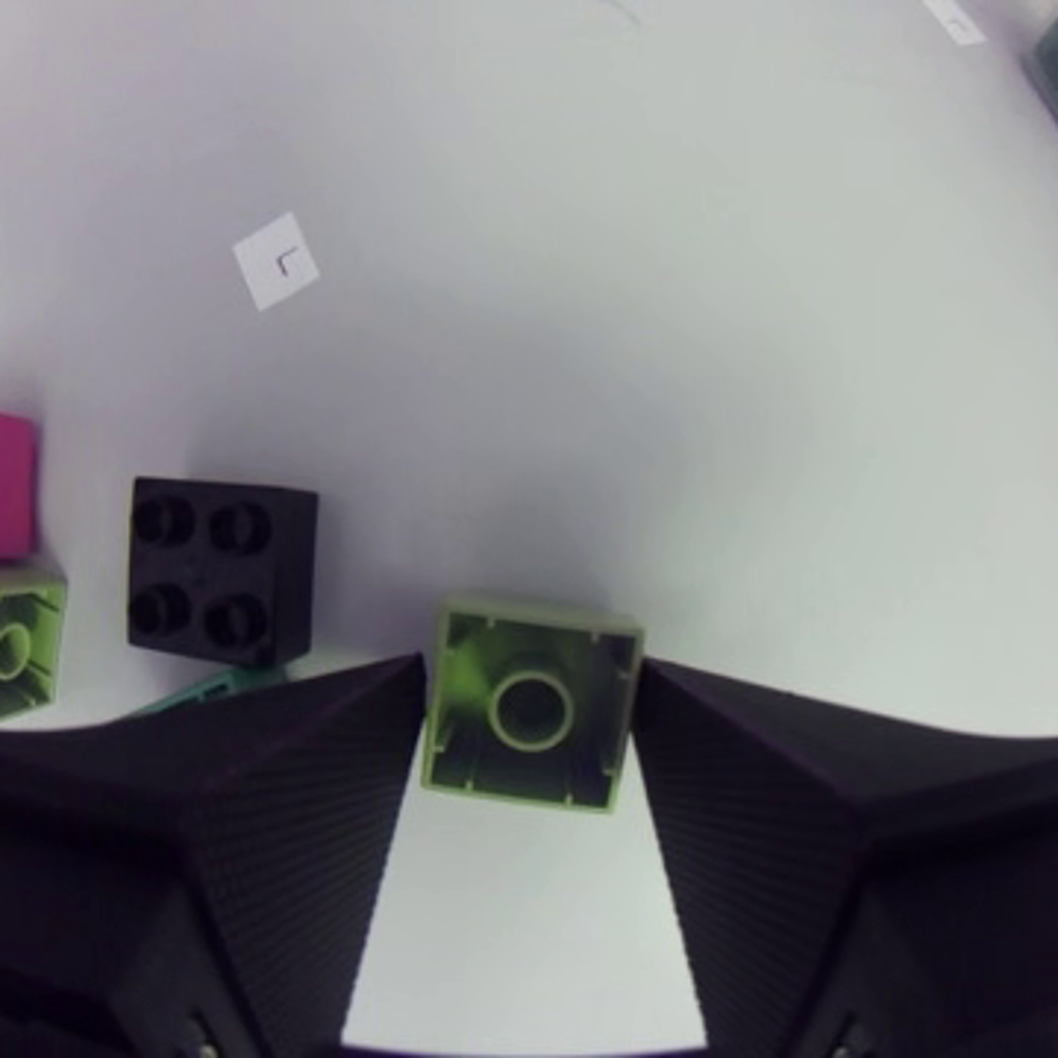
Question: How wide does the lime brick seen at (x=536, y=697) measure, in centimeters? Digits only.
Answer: 3.6

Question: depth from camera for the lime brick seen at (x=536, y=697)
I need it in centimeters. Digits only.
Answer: 12.0

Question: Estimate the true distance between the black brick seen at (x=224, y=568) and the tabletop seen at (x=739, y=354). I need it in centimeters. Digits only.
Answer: 10.3

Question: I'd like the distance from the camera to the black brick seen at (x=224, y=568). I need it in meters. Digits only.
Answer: 0.106

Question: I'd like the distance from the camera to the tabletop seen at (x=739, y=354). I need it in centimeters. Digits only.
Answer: 12.5

